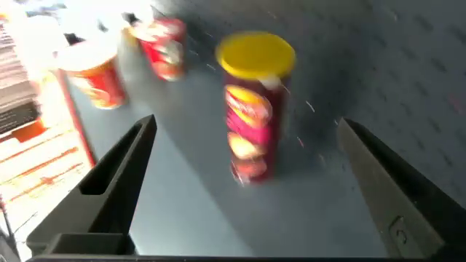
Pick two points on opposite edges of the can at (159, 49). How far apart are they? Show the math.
True size: about 12.3 cm
Edges: (159, 19), (159, 76)
Size in pixels = 76 - 19 = 57 px
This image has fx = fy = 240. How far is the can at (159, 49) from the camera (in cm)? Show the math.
Distance from the camera = focal length * true size / size in pixels = 240 * 12.3 / 57 = 51.8 cm
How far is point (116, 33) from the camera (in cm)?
68.9
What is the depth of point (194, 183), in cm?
37.4
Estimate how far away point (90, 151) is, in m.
0.413
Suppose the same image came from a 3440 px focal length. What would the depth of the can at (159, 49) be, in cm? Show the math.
Distance from the camera = focal length * true size / size in pixels = 3440 * 12.3 / 57 = 742.3 cm
